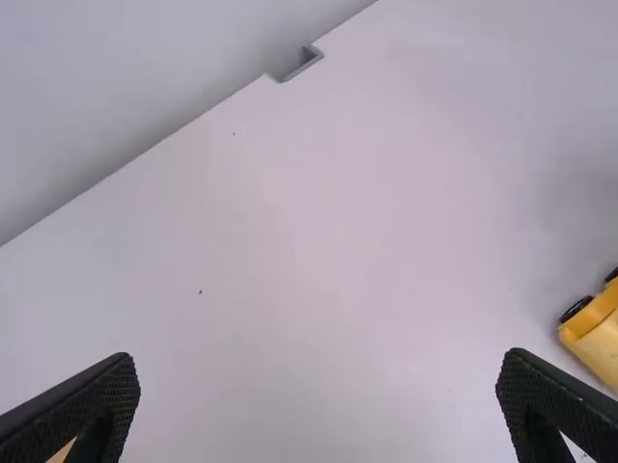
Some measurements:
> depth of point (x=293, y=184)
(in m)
0.355
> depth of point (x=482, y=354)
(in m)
0.264
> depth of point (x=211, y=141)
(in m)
0.397
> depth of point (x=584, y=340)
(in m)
0.232
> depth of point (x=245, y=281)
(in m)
0.315
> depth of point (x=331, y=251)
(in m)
0.317
